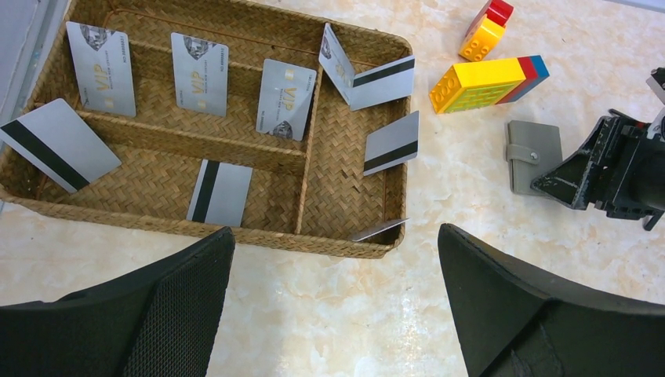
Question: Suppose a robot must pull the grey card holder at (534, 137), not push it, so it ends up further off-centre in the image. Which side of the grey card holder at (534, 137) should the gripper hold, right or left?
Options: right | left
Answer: right

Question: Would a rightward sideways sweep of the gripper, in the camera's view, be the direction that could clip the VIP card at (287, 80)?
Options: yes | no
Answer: no

